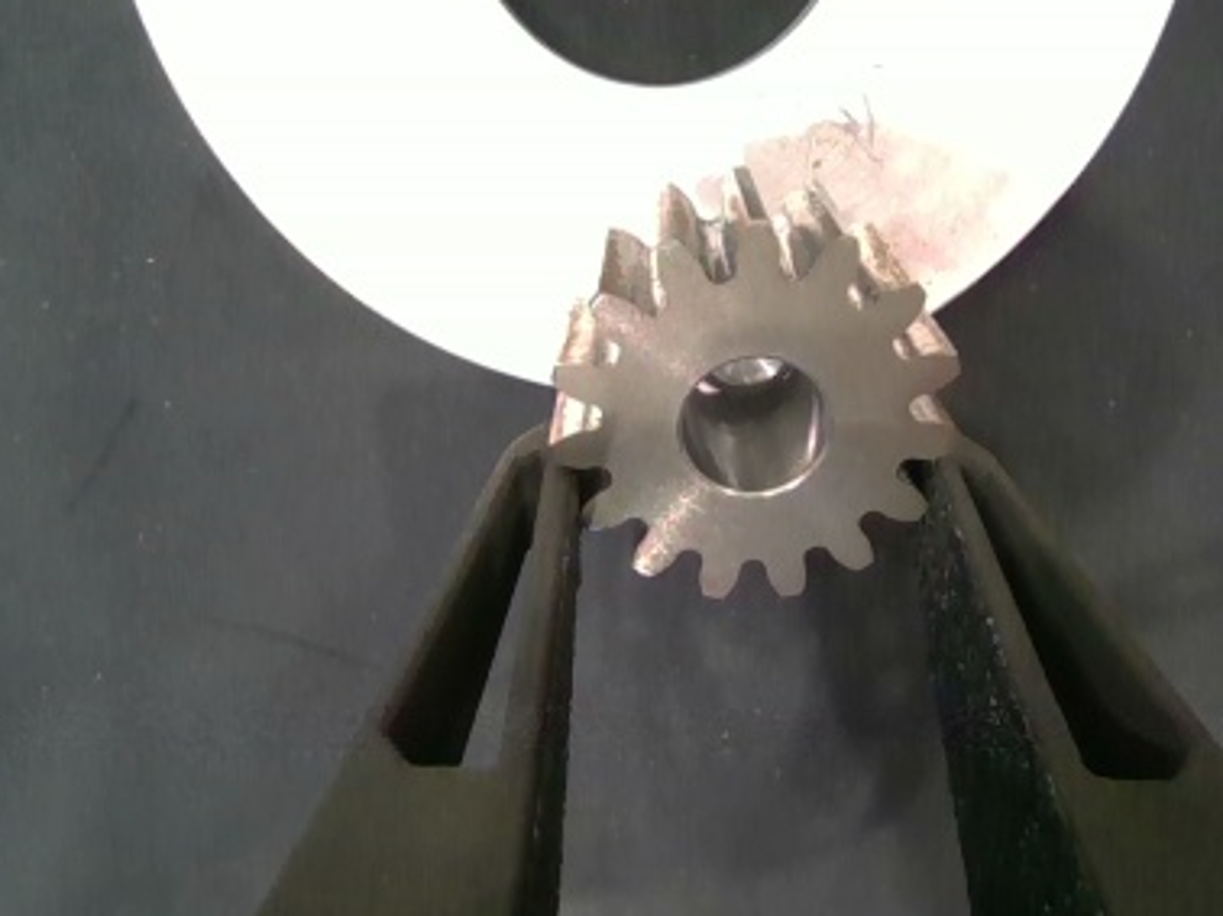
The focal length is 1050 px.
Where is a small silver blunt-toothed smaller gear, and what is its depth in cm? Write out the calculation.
Position in the image: (736, 438)
Endpoints: (602, 525), (890, 256)
Apparent size = √((890 − 602)² + (525 − 256)²) = 394 px
Physical size ≈ 4.3 cm
Depth = focal length × physical size ÷ apparent size = 1050 × 4.3 ÷ 394 = 11.5 cm
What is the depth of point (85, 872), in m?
0.205
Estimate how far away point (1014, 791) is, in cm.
8.4
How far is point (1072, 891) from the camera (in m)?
0.072
